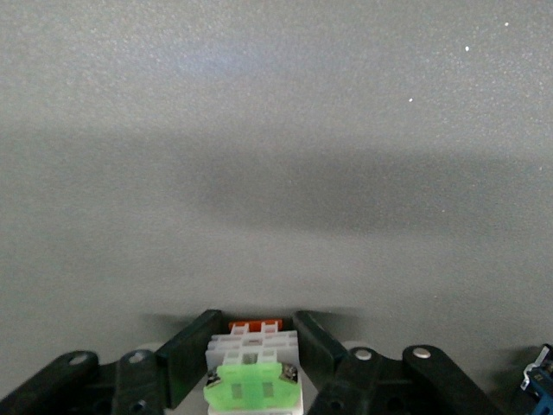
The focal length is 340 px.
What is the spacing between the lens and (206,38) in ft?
0.385

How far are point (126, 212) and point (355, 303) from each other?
0.337 ft

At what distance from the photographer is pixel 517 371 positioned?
0.150 meters

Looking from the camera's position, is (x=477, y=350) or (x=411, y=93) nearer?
(x=411, y=93)

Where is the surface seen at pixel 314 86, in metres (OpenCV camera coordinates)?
(0.013, -0.045, 0.120)

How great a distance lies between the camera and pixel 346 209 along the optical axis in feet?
0.435

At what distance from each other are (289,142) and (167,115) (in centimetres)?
4.7

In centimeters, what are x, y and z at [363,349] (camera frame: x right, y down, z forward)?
(2.8, 4.6, 11.0)

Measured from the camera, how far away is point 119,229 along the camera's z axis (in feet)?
0.451

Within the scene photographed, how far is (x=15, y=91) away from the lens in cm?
12.4

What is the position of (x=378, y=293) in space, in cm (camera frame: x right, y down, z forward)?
(4.2, 3.5, 14.2)

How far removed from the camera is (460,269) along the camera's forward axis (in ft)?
0.452

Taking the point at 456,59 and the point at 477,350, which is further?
the point at 477,350

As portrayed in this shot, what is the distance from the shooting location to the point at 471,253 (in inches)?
5.34

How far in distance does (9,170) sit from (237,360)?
117 mm

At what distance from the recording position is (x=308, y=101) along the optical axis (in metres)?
0.122

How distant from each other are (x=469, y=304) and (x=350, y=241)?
59 mm

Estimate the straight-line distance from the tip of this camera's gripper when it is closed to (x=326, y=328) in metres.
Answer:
0.037

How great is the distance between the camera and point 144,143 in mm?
128

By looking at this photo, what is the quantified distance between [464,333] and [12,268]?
0.199 m

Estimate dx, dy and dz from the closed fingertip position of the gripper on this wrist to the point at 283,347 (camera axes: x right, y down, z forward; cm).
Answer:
(1.2, -1.0, -3.7)

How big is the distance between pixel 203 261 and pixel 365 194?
7.1cm

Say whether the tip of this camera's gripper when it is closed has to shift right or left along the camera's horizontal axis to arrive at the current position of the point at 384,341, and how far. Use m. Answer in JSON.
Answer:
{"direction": "right", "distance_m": 0.057}

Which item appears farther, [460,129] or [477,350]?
[477,350]
